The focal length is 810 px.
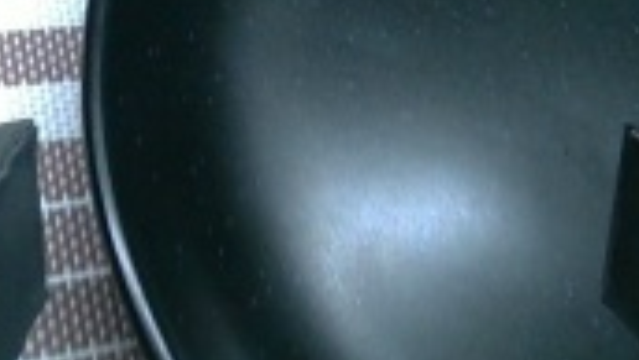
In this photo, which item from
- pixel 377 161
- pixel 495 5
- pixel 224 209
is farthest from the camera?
pixel 495 5

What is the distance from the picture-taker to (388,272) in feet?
0.502

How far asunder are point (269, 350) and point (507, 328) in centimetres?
5.1

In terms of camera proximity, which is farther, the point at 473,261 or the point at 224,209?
the point at 473,261

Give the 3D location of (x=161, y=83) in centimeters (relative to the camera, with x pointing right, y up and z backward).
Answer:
(-2.6, 1.6, -13.2)

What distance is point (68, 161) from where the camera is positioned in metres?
0.140

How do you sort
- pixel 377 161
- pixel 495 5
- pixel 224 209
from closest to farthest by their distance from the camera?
pixel 224 209 → pixel 377 161 → pixel 495 5

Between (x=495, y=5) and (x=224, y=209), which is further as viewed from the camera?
(x=495, y=5)

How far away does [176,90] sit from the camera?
0.135m

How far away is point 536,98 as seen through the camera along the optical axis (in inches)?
6.99

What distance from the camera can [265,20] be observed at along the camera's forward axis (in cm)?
15.4

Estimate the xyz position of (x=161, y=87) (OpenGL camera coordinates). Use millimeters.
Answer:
(-26, 16, -132)

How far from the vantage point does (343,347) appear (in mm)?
142

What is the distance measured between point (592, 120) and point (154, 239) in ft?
0.351

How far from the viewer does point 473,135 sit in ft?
0.552

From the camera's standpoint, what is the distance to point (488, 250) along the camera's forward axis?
0.163m

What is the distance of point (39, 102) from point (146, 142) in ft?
0.096

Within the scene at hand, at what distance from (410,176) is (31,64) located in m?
0.075

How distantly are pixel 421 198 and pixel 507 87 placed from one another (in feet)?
0.113

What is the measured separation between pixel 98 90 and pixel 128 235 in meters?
0.023

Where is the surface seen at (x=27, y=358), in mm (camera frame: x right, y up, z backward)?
(-46, -28, -127)

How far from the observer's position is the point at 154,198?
12.3cm

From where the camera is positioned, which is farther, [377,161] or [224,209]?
[377,161]
